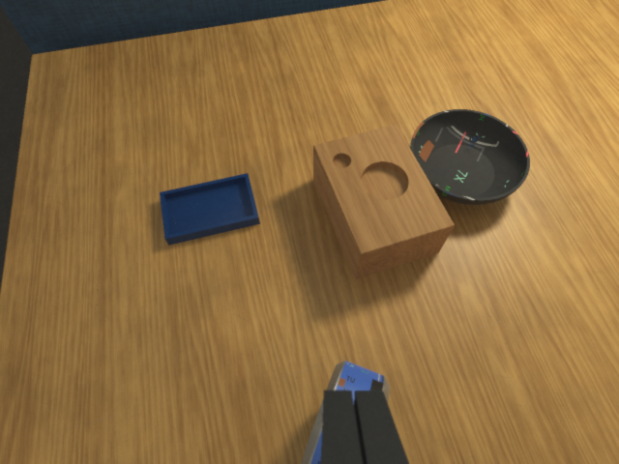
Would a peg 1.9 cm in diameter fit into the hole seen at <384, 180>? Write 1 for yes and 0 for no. 1
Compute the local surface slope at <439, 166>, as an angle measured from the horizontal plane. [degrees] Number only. 0
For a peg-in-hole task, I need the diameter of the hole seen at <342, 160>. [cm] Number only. 1.6
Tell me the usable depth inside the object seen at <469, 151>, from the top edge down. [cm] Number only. 2.6
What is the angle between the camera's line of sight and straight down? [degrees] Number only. 29
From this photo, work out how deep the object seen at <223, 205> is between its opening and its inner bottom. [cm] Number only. 0.8
